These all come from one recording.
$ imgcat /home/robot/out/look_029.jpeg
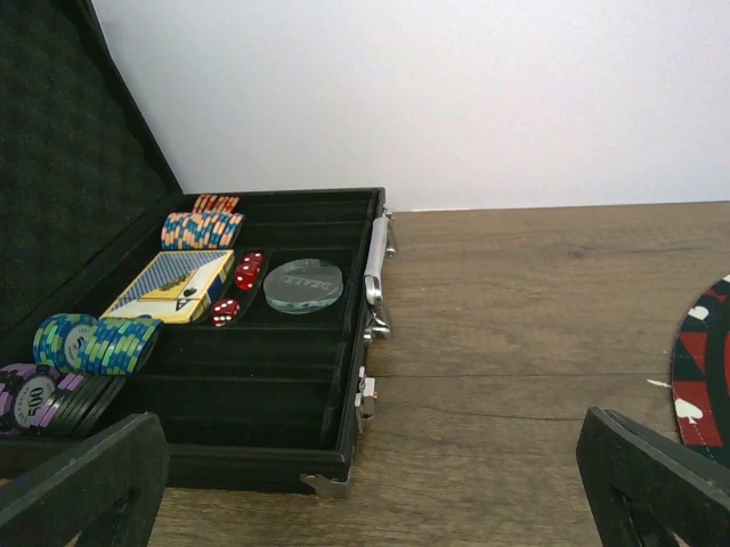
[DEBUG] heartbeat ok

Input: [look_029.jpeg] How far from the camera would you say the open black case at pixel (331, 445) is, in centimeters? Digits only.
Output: 20.2
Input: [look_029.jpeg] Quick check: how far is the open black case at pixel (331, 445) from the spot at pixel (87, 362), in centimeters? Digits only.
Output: 15.8
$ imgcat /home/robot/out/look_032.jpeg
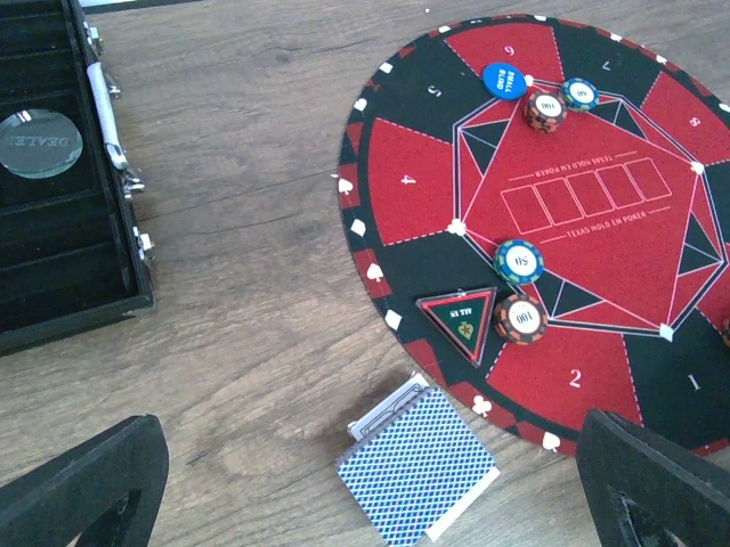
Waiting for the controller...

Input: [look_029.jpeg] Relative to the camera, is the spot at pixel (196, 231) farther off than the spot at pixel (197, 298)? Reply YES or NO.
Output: YES.
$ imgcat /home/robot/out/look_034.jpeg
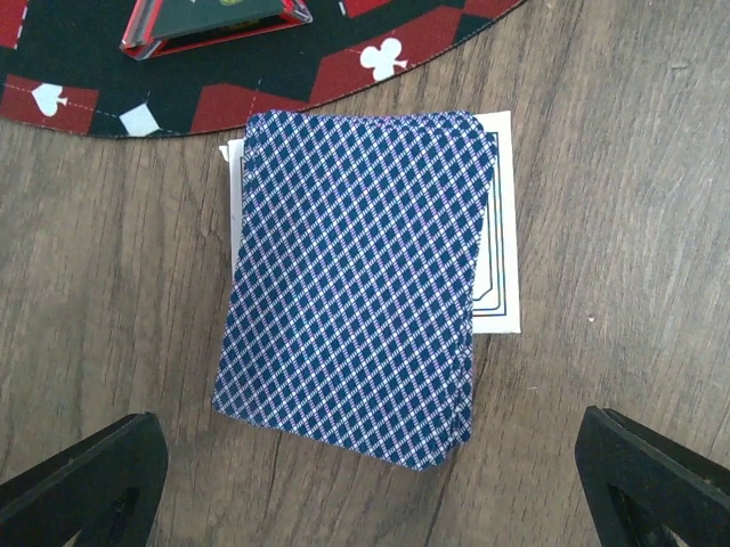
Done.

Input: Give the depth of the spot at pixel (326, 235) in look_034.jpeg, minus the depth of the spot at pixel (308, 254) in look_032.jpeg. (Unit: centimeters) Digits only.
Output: -25.1
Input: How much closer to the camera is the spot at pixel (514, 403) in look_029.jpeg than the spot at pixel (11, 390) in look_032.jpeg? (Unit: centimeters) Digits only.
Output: 4.9
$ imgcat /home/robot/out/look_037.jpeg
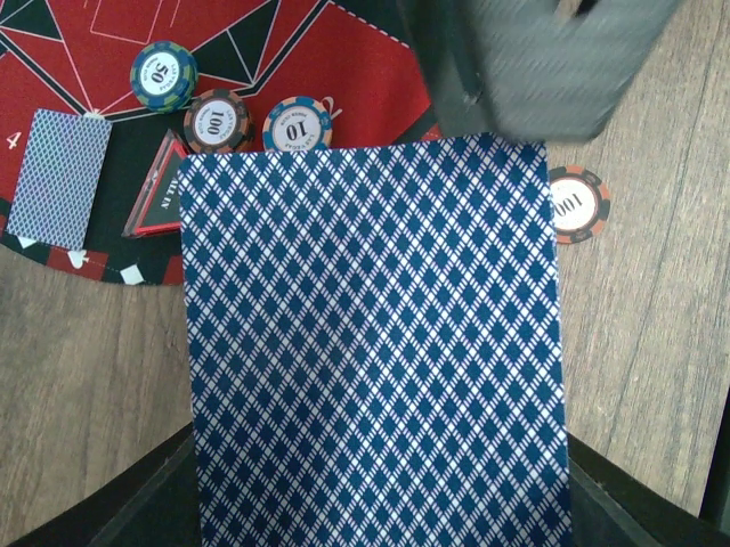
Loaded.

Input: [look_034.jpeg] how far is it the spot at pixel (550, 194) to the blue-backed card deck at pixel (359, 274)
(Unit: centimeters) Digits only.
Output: 7.3
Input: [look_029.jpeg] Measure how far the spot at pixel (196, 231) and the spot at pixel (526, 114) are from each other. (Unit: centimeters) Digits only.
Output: 31.1
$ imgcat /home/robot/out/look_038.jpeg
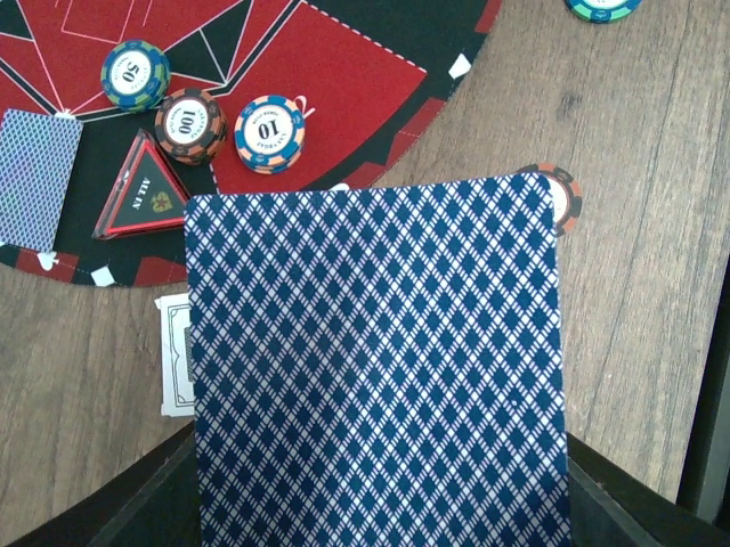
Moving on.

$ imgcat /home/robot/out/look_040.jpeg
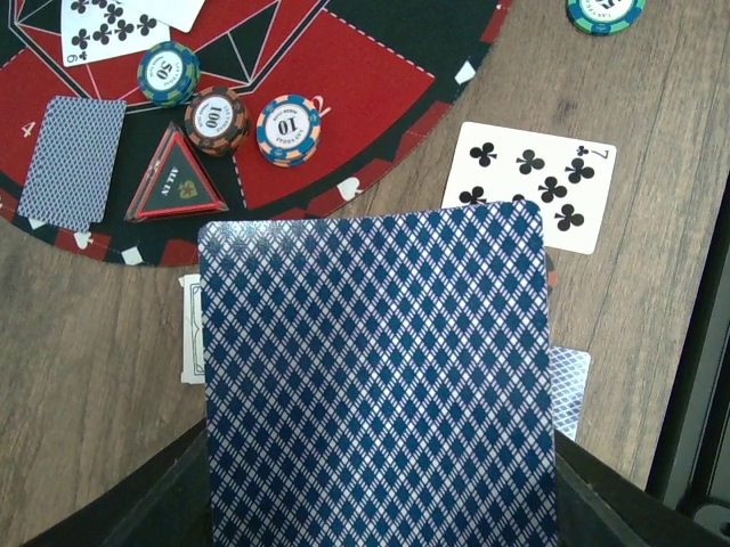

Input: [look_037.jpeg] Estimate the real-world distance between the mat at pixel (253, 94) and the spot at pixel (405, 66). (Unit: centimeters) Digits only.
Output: 9.1
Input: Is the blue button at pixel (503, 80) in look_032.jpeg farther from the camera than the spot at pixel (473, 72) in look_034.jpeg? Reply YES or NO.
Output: YES.
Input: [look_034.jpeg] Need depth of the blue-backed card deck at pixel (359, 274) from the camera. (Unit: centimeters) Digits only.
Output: 11.5
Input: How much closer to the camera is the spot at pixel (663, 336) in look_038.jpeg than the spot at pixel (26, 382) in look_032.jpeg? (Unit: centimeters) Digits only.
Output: 8.5
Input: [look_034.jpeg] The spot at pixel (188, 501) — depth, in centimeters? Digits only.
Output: 16.8
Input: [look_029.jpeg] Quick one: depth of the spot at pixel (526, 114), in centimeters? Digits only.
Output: 40.7
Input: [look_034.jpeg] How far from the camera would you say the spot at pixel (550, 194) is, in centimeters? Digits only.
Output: 14.5
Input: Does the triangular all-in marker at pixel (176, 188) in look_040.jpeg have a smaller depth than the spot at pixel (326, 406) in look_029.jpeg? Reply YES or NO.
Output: NO.
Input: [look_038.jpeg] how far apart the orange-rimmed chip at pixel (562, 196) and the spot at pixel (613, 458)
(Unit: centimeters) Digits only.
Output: 13.1
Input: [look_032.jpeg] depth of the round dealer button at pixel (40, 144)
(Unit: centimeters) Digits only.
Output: 35.1
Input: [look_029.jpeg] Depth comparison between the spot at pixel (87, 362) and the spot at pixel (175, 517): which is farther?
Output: spot at pixel (87, 362)
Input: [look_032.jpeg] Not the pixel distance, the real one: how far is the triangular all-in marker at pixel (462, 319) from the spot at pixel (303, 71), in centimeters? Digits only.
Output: 28.6
